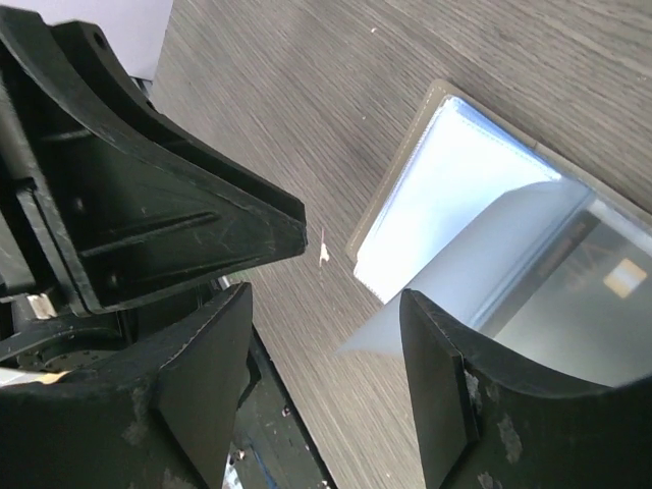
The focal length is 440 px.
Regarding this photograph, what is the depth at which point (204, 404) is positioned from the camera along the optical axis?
0.10 meters

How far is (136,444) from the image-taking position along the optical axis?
0.210 feet

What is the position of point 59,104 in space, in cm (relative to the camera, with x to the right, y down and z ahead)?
(-8.0, -4.2, 13.3)

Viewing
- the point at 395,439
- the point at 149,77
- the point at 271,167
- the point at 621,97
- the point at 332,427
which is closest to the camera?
the point at 621,97

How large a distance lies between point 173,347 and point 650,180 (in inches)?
6.06

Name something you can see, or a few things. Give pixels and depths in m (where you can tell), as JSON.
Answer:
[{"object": "clear sleeve page", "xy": [487, 265]}, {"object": "dark grey credit card", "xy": [599, 306], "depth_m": 0.156}]

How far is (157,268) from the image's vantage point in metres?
0.17

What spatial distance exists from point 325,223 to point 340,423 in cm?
12.1

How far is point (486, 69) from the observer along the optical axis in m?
0.18

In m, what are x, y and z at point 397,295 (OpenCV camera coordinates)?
(0.037, 0.026, 0.224)

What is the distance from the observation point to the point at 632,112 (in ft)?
0.48

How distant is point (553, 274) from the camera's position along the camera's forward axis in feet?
0.55

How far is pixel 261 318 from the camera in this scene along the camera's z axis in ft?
1.08

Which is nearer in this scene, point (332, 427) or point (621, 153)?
point (621, 153)

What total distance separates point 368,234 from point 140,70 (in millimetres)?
434

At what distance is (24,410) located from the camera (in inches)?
1.76

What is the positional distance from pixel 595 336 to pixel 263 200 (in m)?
0.14

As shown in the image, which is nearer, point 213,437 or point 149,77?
point 213,437
